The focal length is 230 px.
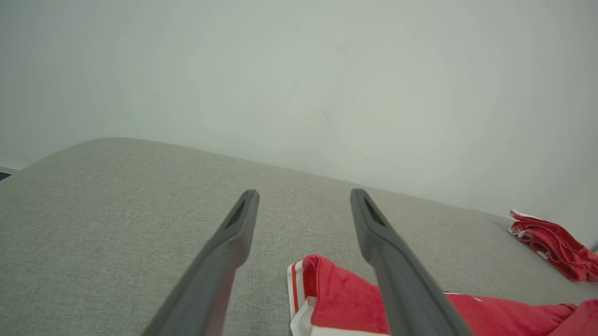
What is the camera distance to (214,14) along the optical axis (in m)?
0.482

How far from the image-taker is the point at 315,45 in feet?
1.711

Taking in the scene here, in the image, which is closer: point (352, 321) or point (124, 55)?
point (352, 321)

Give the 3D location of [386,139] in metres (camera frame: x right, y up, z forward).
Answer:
(0.247, 0.065, 0.636)

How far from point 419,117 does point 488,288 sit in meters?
0.448

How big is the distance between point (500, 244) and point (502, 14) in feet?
1.741

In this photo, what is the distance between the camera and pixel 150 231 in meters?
0.227

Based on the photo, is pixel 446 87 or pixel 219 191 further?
pixel 446 87

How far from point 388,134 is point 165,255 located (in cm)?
58.4

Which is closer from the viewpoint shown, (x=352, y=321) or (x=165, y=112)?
(x=352, y=321)

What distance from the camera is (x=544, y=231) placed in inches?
16.09

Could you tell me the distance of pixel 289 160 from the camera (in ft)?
2.106

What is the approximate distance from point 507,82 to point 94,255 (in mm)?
886

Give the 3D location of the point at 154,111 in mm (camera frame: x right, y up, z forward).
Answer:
(-353, 127, 563)

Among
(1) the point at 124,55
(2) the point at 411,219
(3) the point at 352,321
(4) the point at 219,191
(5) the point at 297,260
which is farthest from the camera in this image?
(1) the point at 124,55

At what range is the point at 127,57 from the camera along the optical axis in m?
0.507

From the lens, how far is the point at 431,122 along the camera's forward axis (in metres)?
0.622

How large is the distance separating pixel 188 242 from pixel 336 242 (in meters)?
0.161

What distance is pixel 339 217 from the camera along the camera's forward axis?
0.324m

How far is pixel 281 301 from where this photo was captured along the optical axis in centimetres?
19.8

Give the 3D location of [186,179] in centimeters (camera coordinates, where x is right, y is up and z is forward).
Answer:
(-15.6, -2.4, 32.3)

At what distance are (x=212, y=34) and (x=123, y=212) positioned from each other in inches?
16.69

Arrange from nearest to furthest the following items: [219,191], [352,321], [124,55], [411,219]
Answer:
[352,321], [219,191], [411,219], [124,55]
